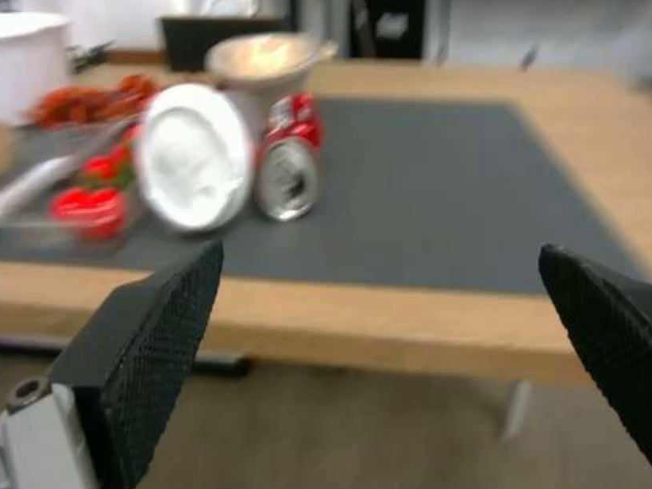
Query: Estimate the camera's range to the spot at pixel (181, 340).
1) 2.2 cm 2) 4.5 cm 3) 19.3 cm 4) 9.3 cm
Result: 4)
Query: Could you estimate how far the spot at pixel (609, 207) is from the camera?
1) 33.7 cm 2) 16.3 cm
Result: 1)
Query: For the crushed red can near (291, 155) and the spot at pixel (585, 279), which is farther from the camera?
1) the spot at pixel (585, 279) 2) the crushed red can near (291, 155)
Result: 2)
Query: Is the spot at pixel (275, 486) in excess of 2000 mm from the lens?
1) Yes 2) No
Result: 2)
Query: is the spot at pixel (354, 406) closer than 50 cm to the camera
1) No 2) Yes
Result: 1)
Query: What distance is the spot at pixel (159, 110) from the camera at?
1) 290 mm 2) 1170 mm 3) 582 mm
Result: 1)
